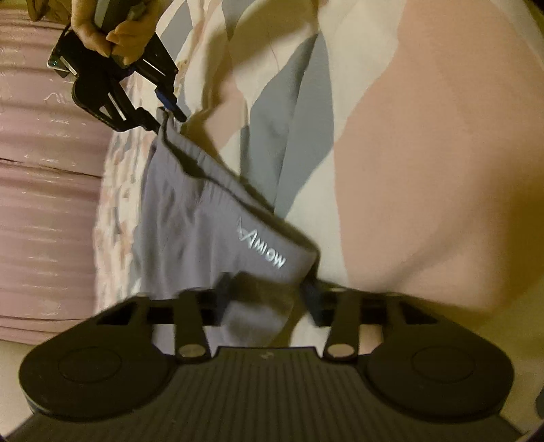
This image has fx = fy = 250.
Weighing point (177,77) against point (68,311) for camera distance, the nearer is point (177,77).
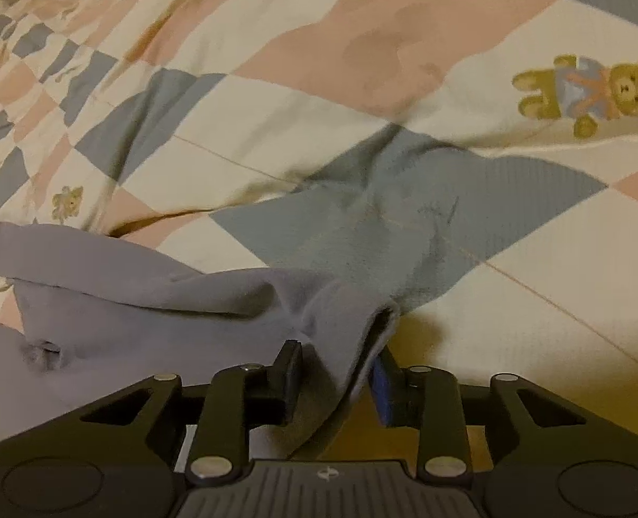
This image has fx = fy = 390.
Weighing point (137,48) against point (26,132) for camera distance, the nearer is point (137,48).
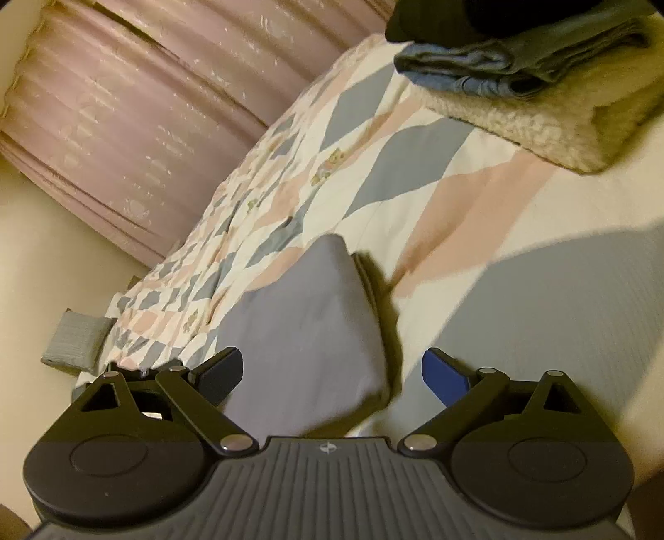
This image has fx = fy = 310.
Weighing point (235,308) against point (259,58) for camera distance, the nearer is point (235,308).
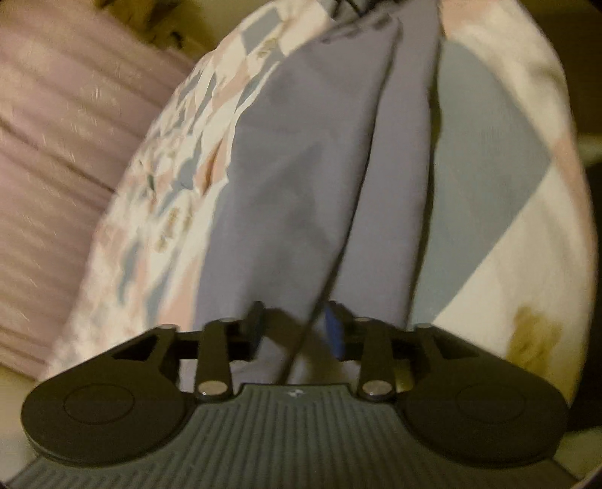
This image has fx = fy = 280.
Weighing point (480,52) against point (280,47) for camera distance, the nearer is point (480,52).
